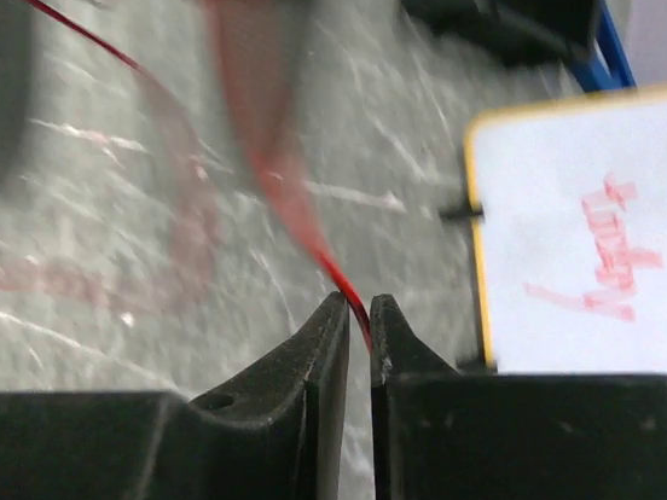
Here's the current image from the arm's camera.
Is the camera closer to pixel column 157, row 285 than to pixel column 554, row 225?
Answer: Yes.
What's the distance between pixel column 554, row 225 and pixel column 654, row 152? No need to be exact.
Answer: 10 centimeters.
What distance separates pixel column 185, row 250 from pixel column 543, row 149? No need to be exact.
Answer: 30 centimeters.
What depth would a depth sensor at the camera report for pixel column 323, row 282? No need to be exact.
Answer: 43 centimeters.
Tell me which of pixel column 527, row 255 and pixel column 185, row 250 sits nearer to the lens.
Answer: Pixel column 185, row 250.
